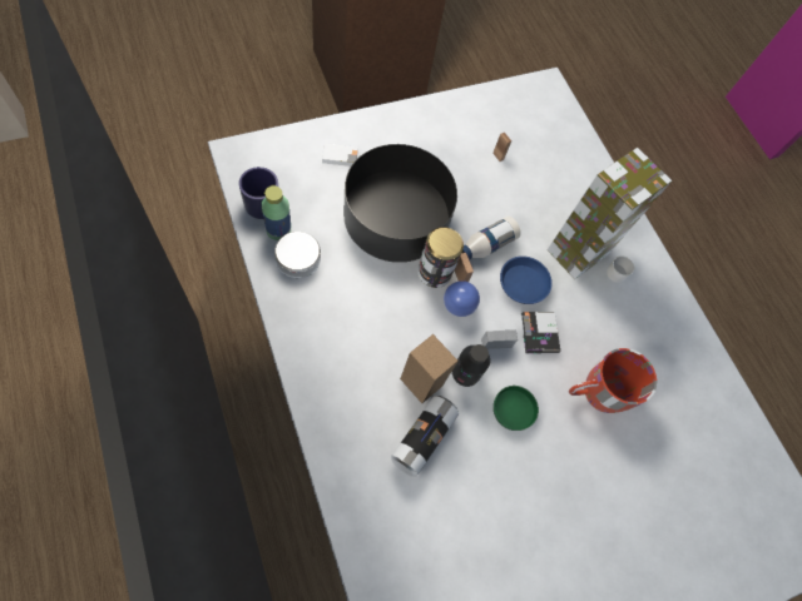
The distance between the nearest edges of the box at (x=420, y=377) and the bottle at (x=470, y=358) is 25 mm.
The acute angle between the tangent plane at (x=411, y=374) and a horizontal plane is 90 degrees.
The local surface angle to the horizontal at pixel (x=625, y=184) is 0 degrees.
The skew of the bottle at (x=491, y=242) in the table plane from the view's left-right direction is 33 degrees.
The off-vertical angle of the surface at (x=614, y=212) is 0 degrees.
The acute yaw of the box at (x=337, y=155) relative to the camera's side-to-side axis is 3 degrees.
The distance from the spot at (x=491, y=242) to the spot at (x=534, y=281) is 116 mm.
